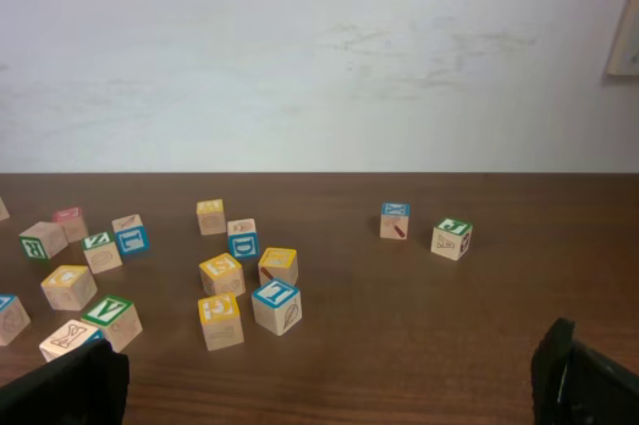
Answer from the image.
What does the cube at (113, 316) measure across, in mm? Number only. 40
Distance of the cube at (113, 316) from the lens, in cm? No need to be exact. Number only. 31
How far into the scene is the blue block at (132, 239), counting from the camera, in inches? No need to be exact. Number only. 17
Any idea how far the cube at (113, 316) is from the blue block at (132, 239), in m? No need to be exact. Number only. 0.15
